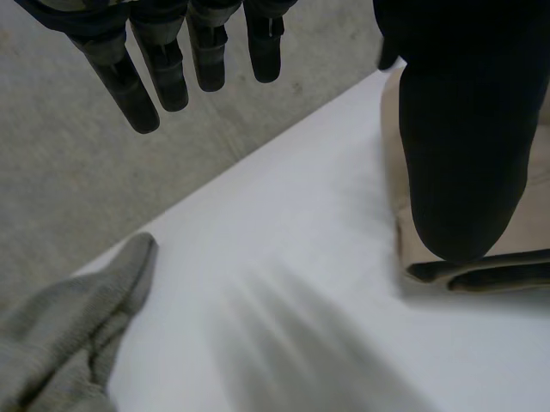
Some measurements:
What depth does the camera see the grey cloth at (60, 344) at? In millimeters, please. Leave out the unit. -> 314
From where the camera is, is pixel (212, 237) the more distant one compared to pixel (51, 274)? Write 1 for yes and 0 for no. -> 0
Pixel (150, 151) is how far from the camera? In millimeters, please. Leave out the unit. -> 697
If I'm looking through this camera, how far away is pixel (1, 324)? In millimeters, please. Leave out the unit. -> 362
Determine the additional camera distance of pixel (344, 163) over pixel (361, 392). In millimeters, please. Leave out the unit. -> 279
